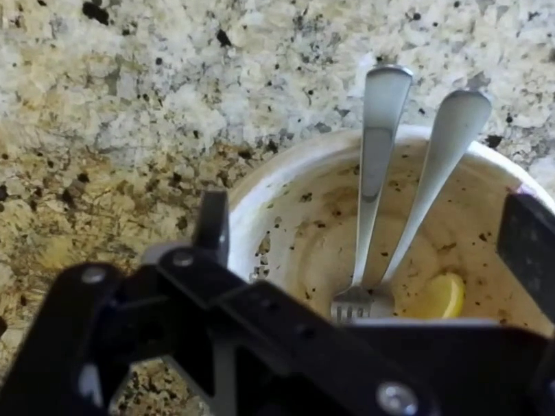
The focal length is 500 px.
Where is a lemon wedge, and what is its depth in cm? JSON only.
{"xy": [438, 301], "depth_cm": 30.7}
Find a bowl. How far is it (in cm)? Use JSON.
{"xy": [295, 197], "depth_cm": 29.0}
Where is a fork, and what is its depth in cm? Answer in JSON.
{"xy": [390, 77], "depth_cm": 21.0}
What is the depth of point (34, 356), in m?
0.08
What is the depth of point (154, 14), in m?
0.29
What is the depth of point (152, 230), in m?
0.33
